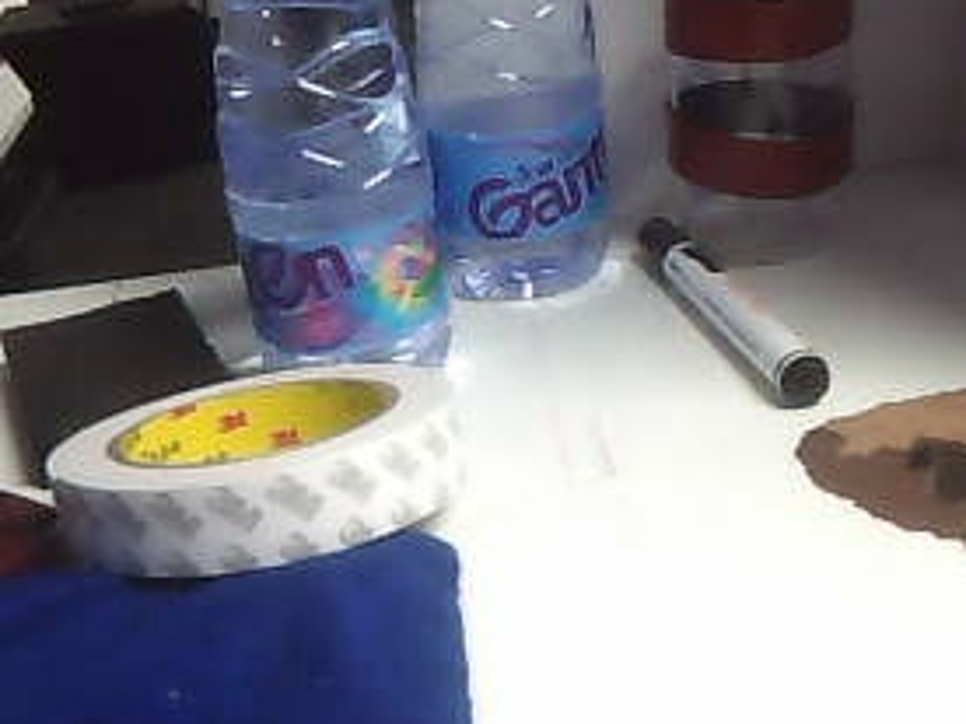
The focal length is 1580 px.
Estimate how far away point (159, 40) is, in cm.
332.2
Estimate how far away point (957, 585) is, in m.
0.39
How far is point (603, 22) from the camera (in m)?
0.62
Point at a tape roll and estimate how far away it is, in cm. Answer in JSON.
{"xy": [278, 470], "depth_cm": 40.1}
